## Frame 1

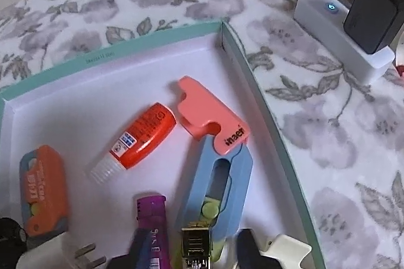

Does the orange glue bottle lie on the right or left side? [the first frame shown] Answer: Left
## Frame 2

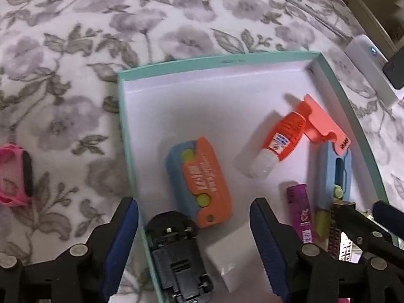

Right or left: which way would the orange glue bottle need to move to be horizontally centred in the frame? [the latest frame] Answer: Left
